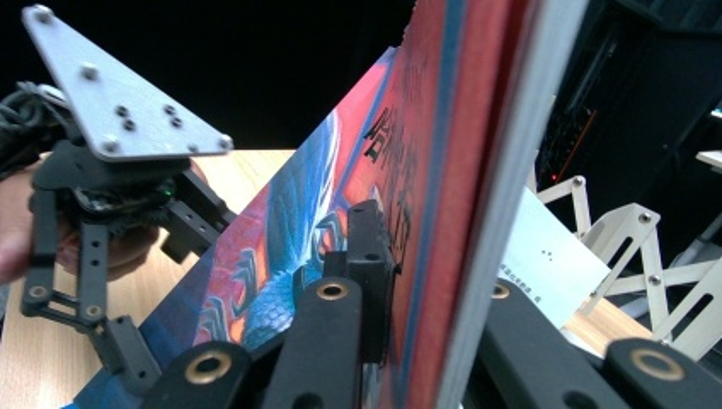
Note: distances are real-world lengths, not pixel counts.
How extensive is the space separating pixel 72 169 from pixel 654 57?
6.857 feet

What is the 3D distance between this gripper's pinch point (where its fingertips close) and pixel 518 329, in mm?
55

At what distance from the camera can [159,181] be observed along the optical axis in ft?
0.683

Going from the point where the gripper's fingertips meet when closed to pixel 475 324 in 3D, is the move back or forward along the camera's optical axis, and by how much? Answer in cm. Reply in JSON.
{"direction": "back", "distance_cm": 5.6}

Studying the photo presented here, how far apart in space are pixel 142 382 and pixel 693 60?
6.420 feet

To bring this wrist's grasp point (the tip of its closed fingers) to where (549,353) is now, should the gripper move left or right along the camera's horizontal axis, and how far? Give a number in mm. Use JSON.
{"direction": "right", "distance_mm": 20}

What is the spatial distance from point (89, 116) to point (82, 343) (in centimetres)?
19.5

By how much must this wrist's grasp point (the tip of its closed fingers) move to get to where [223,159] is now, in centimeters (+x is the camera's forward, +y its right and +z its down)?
(44.4, -21.4, -7.5)

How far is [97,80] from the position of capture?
162mm

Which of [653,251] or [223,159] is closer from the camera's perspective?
[653,251]

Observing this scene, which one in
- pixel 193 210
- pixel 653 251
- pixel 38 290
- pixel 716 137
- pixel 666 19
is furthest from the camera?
pixel 666 19

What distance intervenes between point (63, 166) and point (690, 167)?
6.152 feet

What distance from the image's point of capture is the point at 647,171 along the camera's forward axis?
148.3cm

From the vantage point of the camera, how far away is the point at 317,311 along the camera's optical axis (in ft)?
0.218

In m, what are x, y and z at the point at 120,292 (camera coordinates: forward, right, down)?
(0.310, -0.203, 0.074)

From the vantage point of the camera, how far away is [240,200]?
0.475 m

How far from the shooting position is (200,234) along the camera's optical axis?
8.62 inches

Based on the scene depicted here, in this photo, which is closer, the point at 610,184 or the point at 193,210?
the point at 193,210

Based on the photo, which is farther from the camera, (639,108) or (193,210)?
(639,108)

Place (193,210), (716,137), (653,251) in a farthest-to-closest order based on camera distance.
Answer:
1. (716,137)
2. (653,251)
3. (193,210)

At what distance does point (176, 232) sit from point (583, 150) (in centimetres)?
212.3

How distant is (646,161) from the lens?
4.926ft

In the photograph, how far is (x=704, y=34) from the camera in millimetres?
1391

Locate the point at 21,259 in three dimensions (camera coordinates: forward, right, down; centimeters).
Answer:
(17.7, -16.4, 2.7)

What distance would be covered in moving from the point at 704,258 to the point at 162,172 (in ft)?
6.777

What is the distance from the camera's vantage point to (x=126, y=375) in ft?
0.537

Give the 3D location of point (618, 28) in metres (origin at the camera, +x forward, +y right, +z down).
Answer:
(1.699, 1.197, -0.816)
